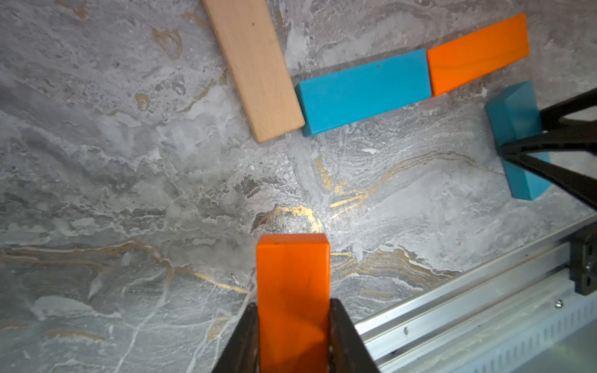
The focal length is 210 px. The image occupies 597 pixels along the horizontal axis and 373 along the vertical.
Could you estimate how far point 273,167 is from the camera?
6.69 inches

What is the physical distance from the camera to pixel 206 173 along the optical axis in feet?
0.55

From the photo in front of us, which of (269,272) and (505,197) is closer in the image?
(269,272)

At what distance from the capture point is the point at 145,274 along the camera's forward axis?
0.16m

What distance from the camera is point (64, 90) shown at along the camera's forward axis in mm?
130

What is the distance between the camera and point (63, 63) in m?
0.13

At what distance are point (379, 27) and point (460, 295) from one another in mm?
223

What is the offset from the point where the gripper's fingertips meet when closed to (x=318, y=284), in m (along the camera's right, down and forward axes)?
(0.010, -0.016, -0.014)

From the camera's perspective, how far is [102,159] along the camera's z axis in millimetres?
151

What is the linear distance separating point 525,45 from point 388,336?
250 mm

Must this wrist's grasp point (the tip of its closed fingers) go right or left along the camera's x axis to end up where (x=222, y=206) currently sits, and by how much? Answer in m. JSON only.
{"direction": "left", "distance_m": 0.058}

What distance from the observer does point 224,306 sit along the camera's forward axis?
17.8 centimetres

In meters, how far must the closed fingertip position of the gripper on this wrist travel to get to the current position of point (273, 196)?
0.09

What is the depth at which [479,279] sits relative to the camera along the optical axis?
0.19 m

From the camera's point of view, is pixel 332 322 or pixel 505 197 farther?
pixel 505 197

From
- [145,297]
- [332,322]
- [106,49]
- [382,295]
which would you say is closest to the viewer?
[332,322]

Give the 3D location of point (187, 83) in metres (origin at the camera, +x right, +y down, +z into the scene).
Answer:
(-0.079, -0.075, 0.155)

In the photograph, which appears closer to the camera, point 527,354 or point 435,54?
point 435,54

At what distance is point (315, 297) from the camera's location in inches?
3.21

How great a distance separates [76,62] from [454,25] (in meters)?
0.27

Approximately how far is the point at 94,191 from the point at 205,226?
0.262 ft

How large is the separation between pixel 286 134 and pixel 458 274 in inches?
7.47

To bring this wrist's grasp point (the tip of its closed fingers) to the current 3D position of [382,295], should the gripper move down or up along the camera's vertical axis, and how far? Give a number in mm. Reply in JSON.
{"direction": "down", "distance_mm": 37}

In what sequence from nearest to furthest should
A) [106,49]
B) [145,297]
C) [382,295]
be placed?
[106,49]
[145,297]
[382,295]

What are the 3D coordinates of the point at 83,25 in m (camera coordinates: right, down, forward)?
(-0.130, -0.096, 0.129)

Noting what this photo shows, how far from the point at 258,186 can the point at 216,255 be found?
64mm

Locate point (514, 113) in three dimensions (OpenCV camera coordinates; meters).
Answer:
(0.175, -0.057, 0.165)
